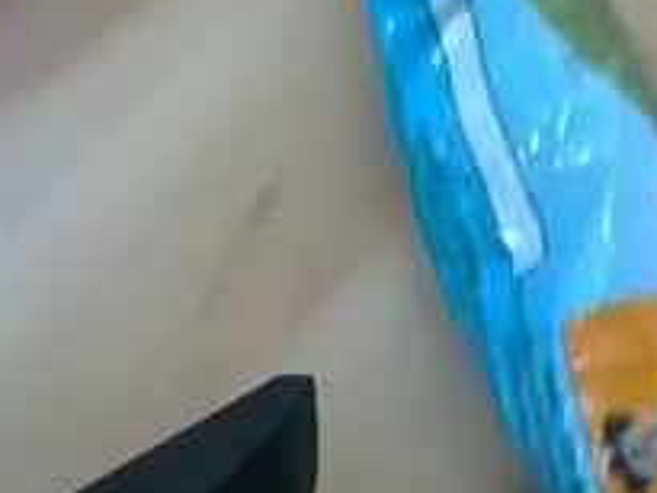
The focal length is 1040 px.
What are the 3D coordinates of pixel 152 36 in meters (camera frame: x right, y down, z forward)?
(-0.026, -0.032, 0.164)

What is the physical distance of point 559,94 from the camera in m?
0.123

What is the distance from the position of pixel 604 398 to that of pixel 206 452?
0.042m

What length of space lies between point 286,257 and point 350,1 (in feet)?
0.142

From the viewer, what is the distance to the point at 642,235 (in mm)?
111

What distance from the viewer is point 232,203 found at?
15.1 cm

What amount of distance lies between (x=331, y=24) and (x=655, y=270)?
0.237 feet

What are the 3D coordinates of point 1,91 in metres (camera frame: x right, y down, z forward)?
(-0.048, -0.023, 0.164)

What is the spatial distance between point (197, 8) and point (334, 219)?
0.141 ft

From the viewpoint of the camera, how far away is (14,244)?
0.153 meters

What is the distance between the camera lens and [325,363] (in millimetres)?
140

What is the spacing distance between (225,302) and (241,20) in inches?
1.81

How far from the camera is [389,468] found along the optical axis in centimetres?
13.3

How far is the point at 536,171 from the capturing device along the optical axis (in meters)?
0.121

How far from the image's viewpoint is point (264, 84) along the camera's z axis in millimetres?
158

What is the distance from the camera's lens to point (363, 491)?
0.433 feet

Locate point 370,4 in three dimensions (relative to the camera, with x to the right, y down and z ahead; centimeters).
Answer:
(0.6, -3.4, 14.5)
